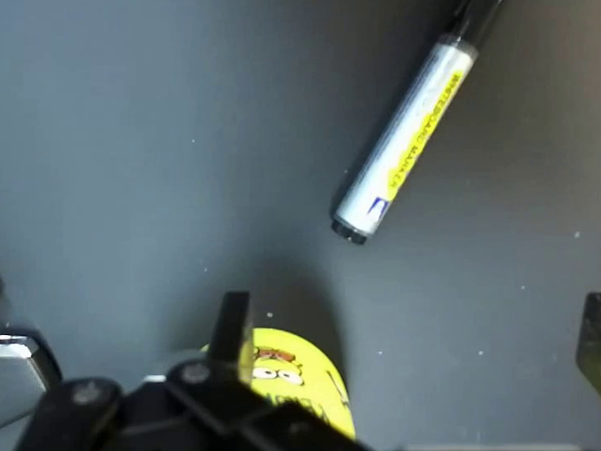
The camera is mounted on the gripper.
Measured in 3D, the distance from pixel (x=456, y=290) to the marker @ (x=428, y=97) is 9.1cm.
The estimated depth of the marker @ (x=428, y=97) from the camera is 25.3cm.
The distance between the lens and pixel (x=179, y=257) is 28.1cm.
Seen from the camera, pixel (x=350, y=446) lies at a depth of 8.7cm.
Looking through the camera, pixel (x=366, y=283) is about 28.3cm away.
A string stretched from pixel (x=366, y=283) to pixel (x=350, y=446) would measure 19.7cm.
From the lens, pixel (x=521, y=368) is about 29.0cm away.
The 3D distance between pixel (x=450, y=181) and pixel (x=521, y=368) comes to 9.8cm.
